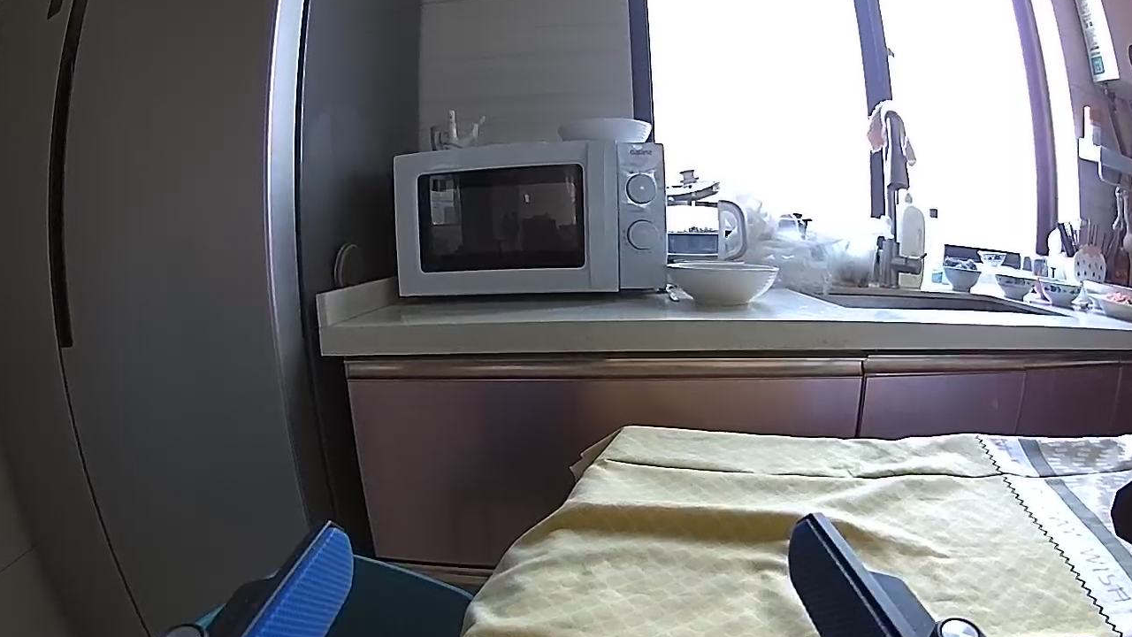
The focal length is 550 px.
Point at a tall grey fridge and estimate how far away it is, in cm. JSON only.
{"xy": [202, 110], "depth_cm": 54.0}
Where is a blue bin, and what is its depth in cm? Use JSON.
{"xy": [398, 621], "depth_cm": 38.3}
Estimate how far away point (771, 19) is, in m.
1.168
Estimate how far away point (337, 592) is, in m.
0.098
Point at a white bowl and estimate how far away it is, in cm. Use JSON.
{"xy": [713, 281], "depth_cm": 80.8}
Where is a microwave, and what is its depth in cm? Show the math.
Pixel: (570, 213)
Endpoints: (395, 222), (664, 214)
Size in pixels = sqrt((664 - 395)^2 + (222 - 214)^2) = 269 px
True size ≈ 44.7 cm
Distance from the camera = focal length * true size / size in pixels = 550 * 44.7 / 269 = 91.4 cm
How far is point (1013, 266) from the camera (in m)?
1.205
